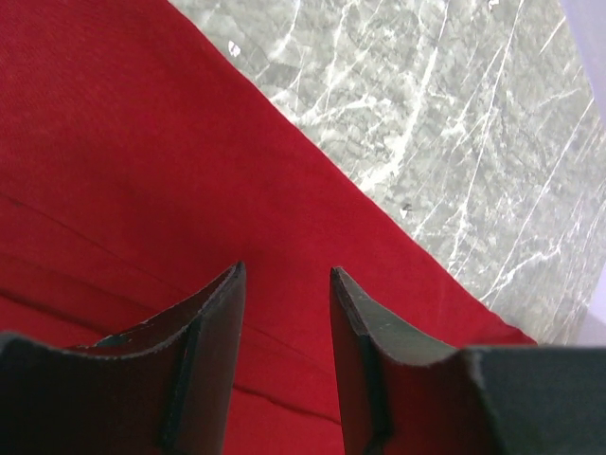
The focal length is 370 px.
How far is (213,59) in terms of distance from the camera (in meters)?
0.180

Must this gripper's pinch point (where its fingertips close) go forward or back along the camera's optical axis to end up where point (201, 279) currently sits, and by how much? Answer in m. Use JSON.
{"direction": "forward", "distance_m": 0.050}

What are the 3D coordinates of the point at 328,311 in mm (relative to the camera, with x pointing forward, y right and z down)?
(262, 19, 57)

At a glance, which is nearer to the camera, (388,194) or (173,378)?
(173,378)

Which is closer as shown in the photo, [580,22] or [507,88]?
[507,88]

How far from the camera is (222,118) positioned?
0.620 ft

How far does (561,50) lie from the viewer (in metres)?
0.408

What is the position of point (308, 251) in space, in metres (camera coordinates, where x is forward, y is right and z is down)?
(0.240, 0.004, 0.014)

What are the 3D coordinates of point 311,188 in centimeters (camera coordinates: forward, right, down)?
(23.2, 0.6, -2.6)

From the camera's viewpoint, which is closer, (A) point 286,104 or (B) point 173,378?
(B) point 173,378

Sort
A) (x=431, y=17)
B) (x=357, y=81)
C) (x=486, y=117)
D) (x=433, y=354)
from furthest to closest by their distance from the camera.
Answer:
1. (x=486, y=117)
2. (x=431, y=17)
3. (x=357, y=81)
4. (x=433, y=354)

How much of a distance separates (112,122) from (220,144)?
0.051m

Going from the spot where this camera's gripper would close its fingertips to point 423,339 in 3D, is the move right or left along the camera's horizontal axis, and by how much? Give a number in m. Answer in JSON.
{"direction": "right", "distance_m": 0.032}

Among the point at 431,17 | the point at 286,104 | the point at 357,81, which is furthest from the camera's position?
the point at 431,17

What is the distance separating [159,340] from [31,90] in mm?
129

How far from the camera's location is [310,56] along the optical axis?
217 mm

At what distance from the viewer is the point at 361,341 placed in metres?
0.077

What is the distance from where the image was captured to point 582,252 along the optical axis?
58.8cm

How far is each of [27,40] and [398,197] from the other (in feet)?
0.780

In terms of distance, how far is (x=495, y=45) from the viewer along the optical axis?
0.329 m

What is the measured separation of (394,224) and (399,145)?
0.060 metres

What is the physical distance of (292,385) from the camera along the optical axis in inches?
10.07

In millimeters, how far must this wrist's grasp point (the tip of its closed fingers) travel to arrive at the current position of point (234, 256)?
68

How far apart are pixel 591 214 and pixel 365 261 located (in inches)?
20.07

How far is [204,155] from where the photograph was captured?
187mm

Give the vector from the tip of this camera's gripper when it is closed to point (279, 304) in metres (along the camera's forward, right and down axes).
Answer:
(0.085, -0.008, 0.030)
